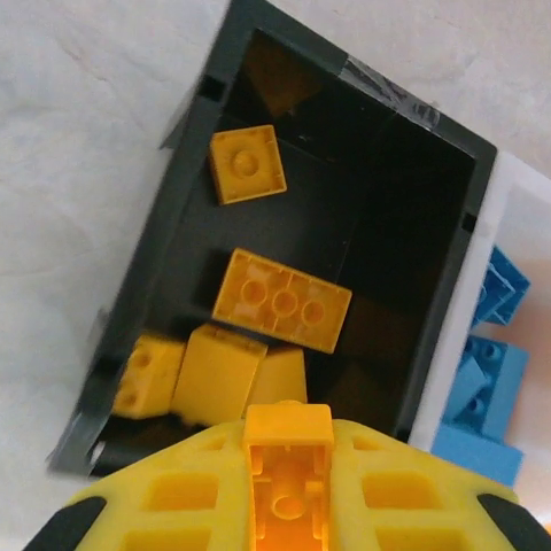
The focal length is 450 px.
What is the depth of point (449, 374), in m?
0.18
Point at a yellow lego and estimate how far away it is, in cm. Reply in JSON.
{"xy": [268, 297], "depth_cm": 20.7}
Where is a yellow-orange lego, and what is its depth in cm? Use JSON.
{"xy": [144, 396], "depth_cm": 17.9}
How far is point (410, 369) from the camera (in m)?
0.18
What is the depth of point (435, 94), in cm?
26.5
